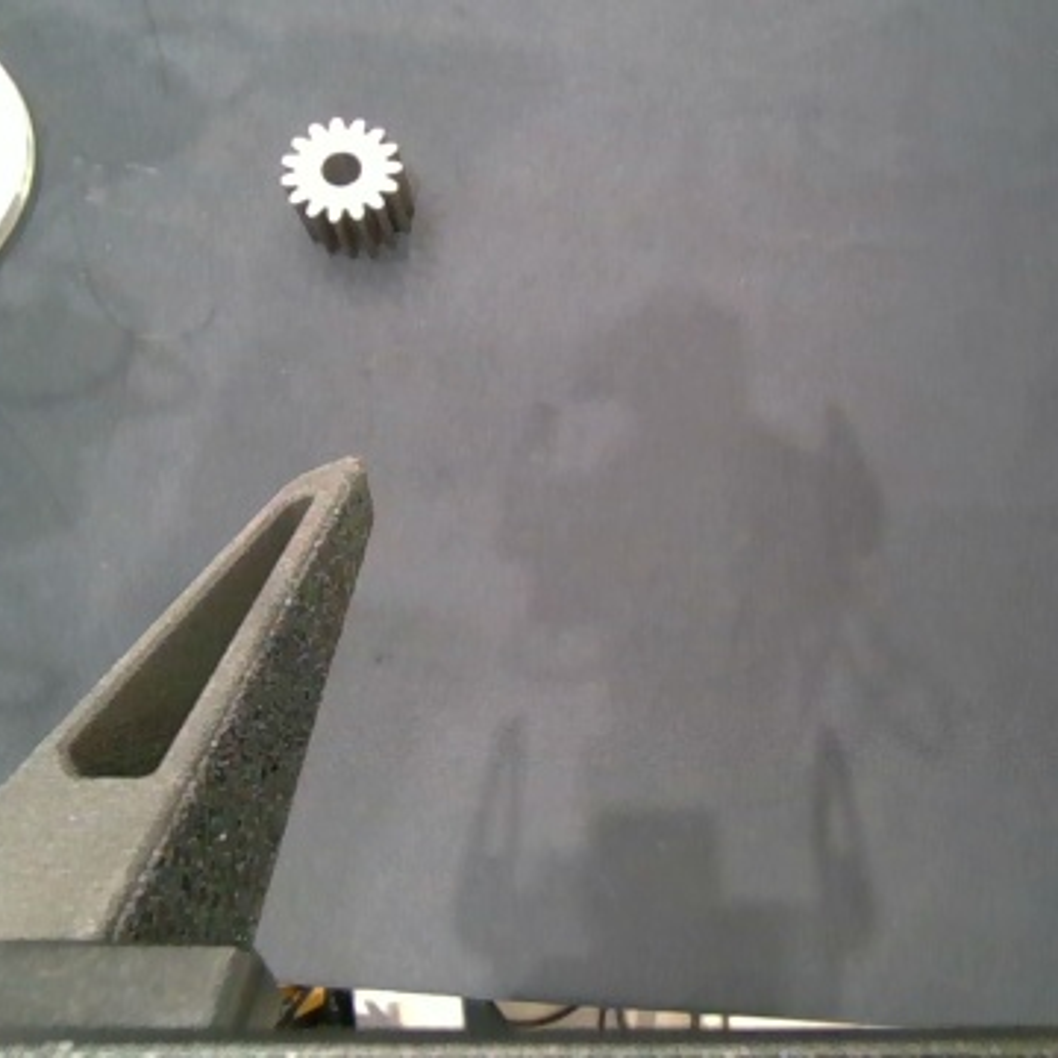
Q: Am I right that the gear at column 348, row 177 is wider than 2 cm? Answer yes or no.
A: Yes
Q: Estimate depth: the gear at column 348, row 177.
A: 34.7 cm
